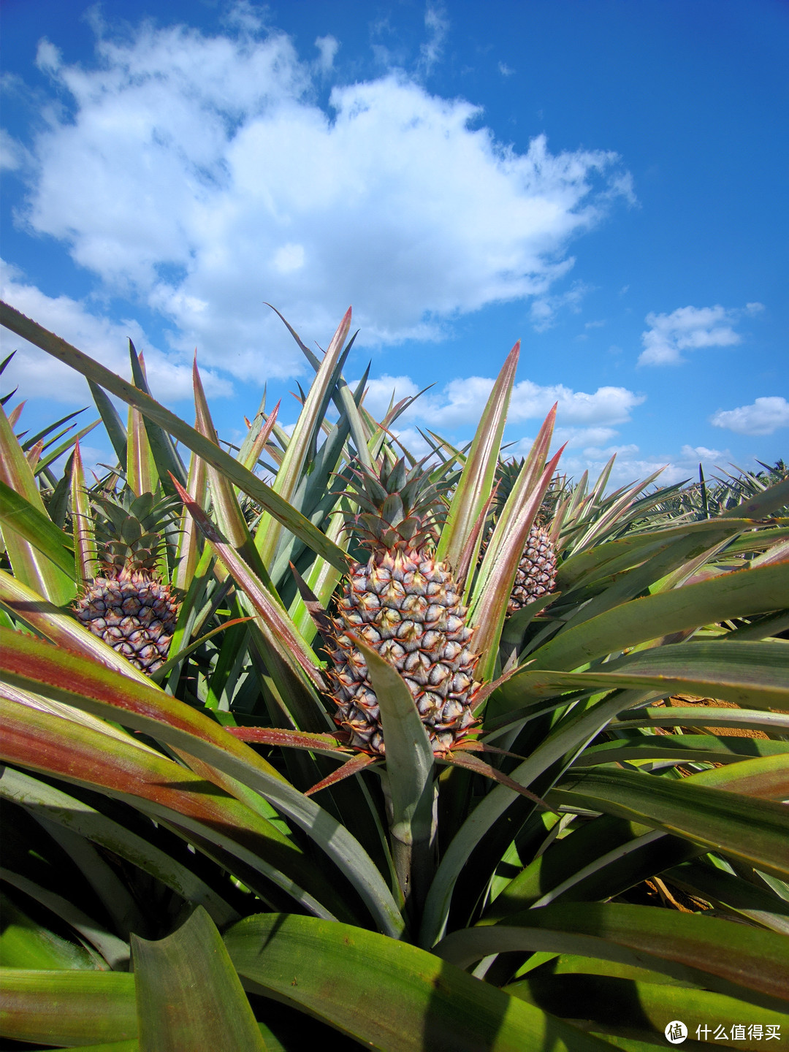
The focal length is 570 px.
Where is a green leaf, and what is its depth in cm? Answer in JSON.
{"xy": [303, 437], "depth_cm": 69.1}
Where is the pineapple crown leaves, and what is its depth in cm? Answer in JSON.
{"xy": [394, 504], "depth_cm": 51.1}
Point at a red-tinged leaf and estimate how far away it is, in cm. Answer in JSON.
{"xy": [478, 466], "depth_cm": 63.9}
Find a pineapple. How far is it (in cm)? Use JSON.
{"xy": [402, 614], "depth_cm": 46.5}
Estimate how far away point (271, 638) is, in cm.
50.0
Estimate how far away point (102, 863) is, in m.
0.496
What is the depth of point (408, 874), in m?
0.477
